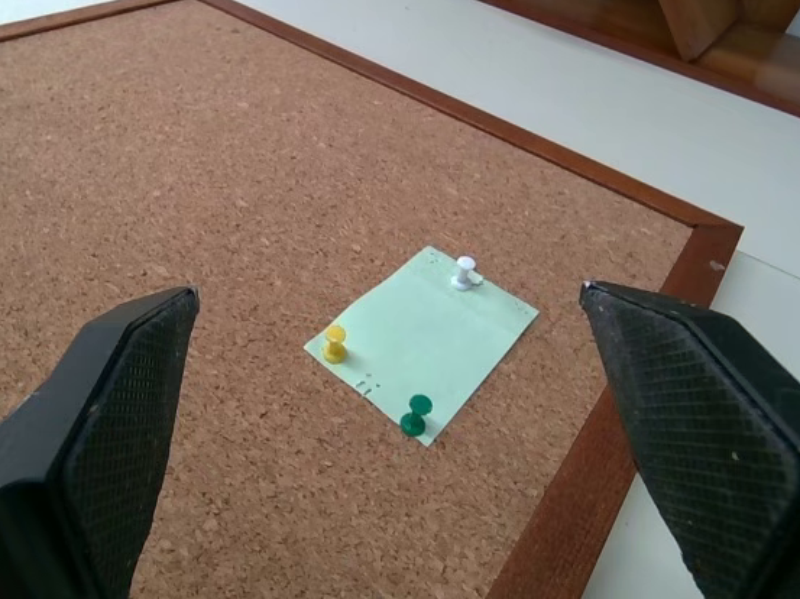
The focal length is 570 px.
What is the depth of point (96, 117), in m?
0.27
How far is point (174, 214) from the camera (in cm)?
22.6
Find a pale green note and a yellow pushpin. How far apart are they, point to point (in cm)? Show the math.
Pale green note: pixel (423, 337), depth ≈ 19.2 cm
Yellow pushpin: pixel (333, 352), depth ≈ 18.1 cm
Difference across the image ≈ 3.0 cm
Depth difference = 19.2 − 18.1 = 1.1 cm
Total distance = √(difference across the image² + depth difference²) = √(3.0² + 1.1²) = 3.2 cm
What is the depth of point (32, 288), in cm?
19.0
